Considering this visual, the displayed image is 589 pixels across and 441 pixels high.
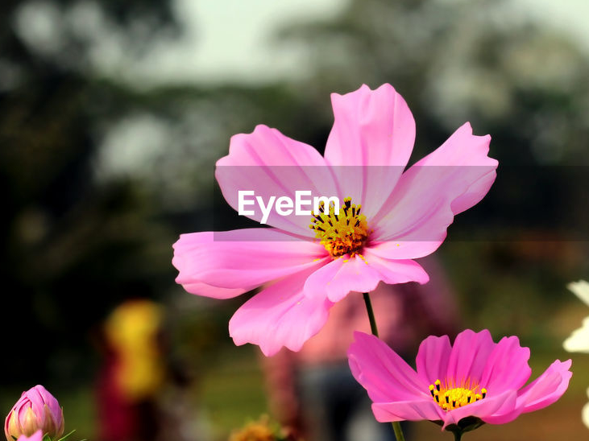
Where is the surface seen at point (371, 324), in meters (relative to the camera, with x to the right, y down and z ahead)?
(0.02, 0.02, 0.26)

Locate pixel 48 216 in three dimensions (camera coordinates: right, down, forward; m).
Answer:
(-3.77, -0.06, 17.66)

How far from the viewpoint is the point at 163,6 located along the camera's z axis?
879 inches

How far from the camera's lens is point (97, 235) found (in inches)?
311

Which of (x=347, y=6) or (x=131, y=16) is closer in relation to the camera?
(x=131, y=16)

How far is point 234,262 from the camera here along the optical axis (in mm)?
283

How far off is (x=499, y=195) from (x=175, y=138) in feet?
23.5

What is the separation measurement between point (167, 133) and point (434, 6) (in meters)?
8.09

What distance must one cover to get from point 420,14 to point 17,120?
16089 millimetres

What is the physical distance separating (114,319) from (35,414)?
6.69m

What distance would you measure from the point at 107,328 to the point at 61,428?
6.81 m

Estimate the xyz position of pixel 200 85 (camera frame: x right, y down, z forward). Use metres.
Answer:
(-2.04, -2.93, 24.67)

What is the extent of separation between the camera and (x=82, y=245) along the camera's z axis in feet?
25.8

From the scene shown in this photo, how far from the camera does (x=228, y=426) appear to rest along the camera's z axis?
8433 mm

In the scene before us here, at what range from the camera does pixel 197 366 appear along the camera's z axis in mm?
10769

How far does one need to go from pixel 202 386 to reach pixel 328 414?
788cm

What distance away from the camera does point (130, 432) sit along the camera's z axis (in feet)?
22.1

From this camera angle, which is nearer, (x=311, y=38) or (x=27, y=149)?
(x=27, y=149)

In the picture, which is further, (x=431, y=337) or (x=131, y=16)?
(x=131, y=16)

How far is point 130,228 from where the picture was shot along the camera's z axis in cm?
798

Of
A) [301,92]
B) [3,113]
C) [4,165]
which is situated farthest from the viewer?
[301,92]

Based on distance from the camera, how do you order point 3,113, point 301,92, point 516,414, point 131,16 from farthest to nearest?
point 301,92 > point 131,16 > point 3,113 > point 516,414

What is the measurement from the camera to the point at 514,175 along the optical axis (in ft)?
71.7
